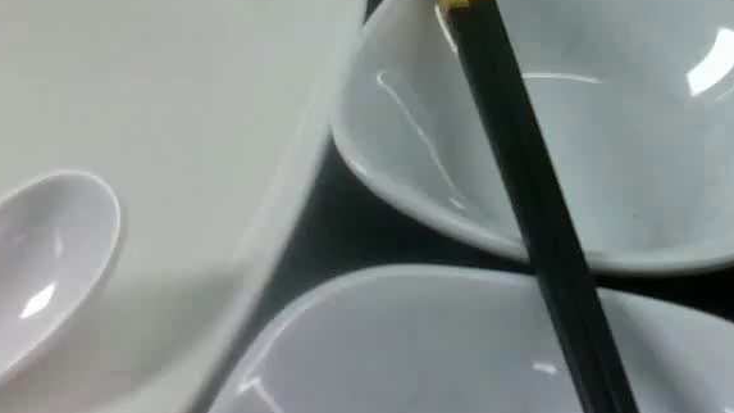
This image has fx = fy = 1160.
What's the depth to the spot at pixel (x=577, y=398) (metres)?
0.255
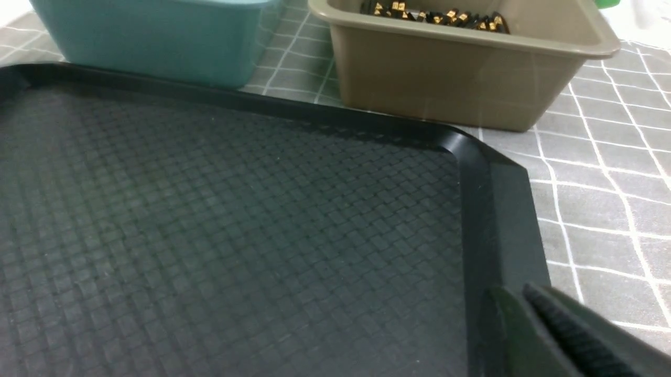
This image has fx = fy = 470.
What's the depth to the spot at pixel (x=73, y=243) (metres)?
0.275
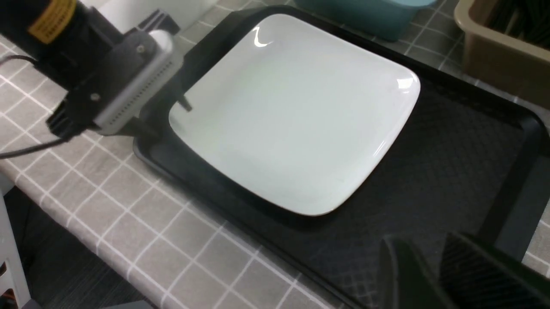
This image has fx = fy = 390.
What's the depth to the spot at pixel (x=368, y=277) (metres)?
0.376
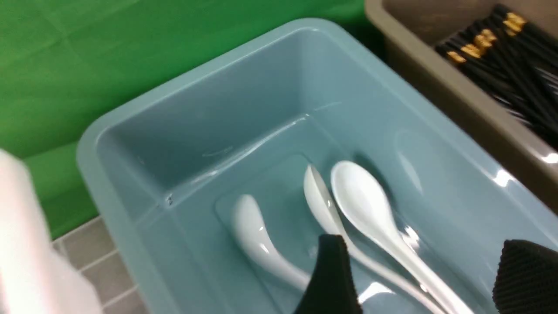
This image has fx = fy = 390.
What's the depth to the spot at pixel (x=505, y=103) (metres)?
0.367
